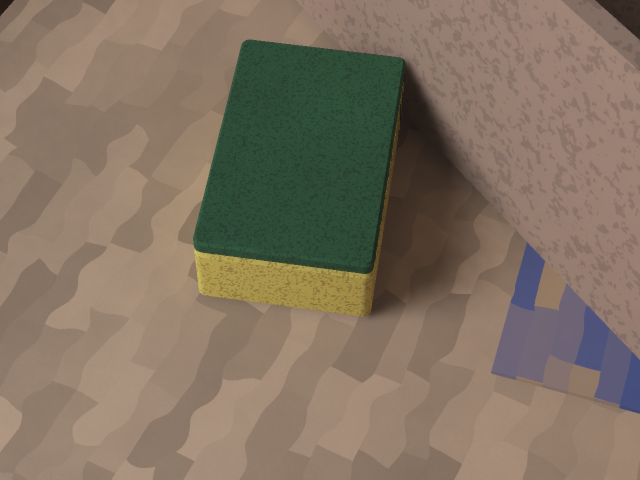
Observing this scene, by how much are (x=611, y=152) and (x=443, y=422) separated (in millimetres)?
109

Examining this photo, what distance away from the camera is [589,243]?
485 mm

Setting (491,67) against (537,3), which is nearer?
(537,3)

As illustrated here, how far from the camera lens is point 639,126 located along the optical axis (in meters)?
0.43

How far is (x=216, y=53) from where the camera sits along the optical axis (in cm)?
57.8

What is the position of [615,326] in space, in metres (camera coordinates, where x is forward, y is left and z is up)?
(0.498, -0.104, -0.031)

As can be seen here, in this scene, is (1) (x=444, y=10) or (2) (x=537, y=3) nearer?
(2) (x=537, y=3)

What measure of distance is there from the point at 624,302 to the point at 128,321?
0.17 m

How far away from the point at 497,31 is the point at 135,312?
0.16 m

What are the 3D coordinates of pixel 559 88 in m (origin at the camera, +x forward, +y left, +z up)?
(0.453, -0.077, 0.049)

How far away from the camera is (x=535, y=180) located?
49.6cm

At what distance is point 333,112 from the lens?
0.52m

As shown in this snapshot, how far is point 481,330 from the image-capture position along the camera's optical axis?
504 mm

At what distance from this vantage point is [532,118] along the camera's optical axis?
477mm

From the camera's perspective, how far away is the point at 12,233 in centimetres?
52.6

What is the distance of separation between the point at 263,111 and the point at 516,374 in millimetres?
132

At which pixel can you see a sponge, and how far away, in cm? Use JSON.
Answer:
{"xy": [301, 178], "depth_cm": 49.9}
